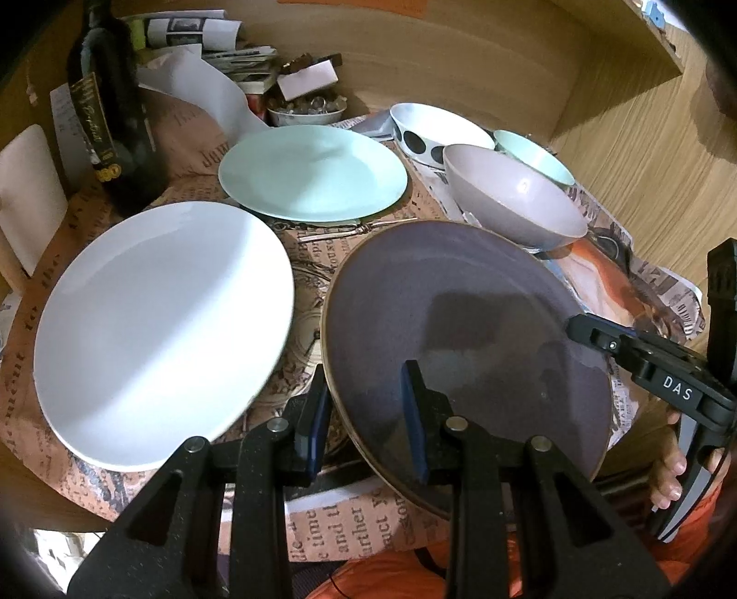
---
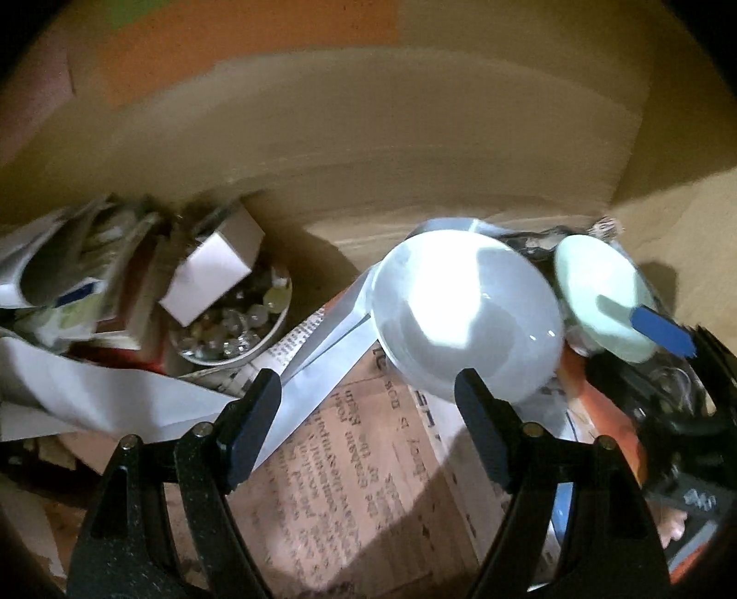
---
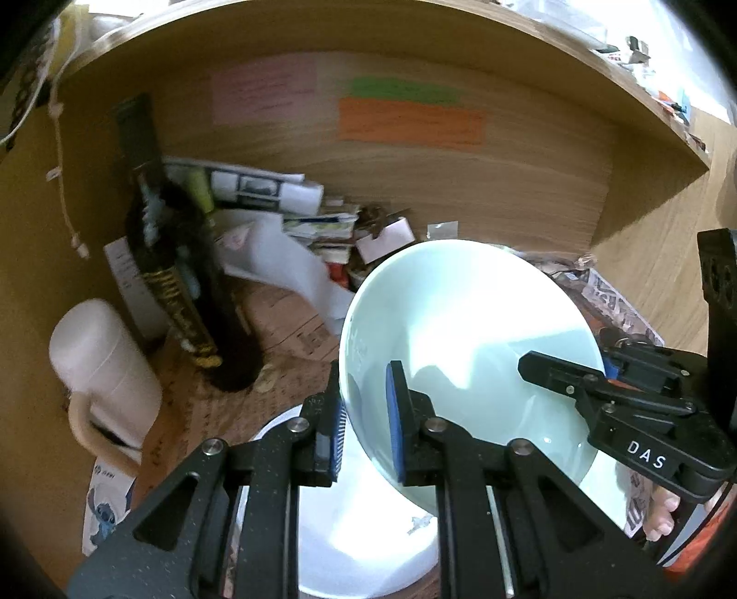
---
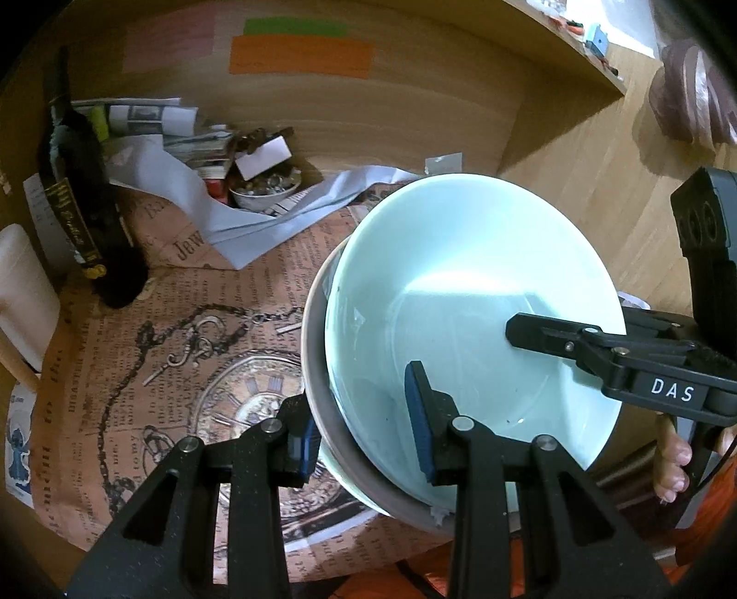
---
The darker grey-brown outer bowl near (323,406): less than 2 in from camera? No.
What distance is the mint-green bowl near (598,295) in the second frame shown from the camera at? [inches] Approx. 9.4 in.
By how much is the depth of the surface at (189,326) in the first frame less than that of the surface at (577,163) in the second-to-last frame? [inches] 8.4 in.
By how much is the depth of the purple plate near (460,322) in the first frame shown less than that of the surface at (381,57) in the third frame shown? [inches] 3.7 in.
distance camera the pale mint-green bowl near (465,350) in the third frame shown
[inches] Approx. 6.5 in.
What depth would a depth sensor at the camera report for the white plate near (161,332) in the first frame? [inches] Approx. 5.4 in.
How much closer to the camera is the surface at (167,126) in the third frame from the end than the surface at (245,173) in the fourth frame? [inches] 7.6 in.
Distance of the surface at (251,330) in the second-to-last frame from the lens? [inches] Approx. 11.0 in.
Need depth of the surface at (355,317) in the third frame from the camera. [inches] Approx. 4.7 in.
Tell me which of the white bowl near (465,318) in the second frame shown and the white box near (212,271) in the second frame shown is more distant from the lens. The white bowl.
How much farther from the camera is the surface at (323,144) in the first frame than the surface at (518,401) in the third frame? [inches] 5.9 in.
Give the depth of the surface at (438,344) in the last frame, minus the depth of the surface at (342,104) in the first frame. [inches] -6.7 in.
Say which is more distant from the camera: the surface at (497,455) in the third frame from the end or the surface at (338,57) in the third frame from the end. The surface at (338,57) in the third frame from the end.
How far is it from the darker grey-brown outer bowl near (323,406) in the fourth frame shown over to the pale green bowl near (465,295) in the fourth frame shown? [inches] Approx. 4.1 in.
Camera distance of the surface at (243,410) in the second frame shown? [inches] Approx. 3.2 in.
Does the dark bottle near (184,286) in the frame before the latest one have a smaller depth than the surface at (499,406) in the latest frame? No.
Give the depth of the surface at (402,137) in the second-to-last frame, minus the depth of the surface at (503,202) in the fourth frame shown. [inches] 8.2 in.
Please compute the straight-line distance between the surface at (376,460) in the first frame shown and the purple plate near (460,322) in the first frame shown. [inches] Approx. 4.1 in.
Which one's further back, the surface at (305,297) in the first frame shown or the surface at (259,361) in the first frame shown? The surface at (305,297) in the first frame shown.
